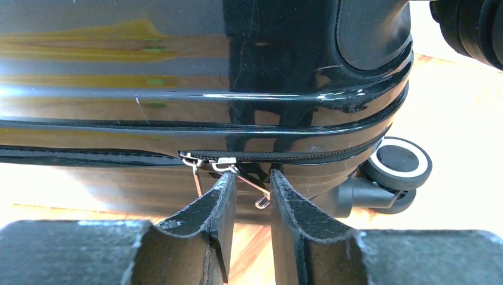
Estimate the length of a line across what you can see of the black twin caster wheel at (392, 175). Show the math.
Physical size ≈ 8.7 cm
Opposite edges: (343, 217), (423, 150)
Apparent size = √((423 − 343)² + (217 − 150)²) = 104 px
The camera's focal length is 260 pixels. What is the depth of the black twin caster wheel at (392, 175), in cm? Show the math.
Distance = focal length × physical size ÷ apparent size = 260 × 8.7 ÷ 104 = 21.8 cm
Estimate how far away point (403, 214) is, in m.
0.234
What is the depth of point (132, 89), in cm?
10.9
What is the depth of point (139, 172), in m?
0.159
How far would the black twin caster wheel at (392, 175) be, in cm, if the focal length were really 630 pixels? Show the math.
Distance = focal length × physical size ÷ apparent size = 630 × 8.7 ÷ 104 = 52.7 cm
